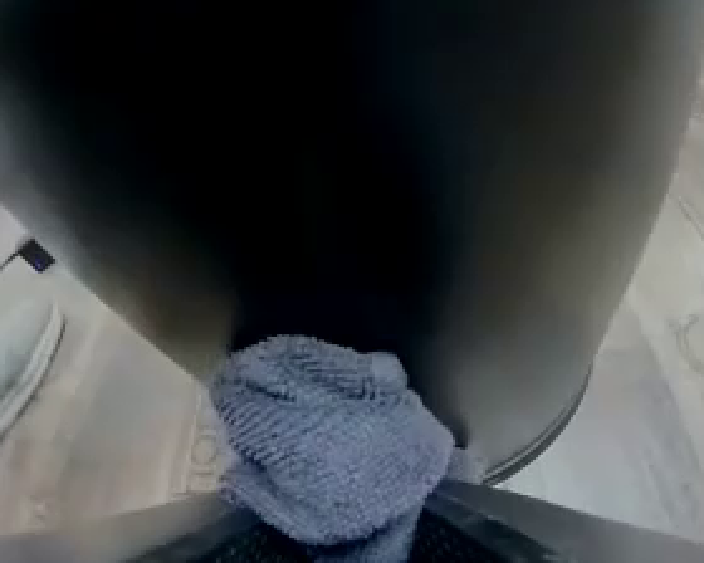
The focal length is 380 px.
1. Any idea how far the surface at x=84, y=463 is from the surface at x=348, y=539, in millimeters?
~270 millimeters
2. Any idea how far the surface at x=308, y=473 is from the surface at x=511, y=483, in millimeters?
~143 millimeters
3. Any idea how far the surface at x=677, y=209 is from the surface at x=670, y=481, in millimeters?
~210 millimeters
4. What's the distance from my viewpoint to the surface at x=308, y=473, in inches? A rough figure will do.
~3 inches
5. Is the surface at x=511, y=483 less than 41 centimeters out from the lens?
Yes
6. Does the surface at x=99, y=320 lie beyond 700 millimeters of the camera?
No
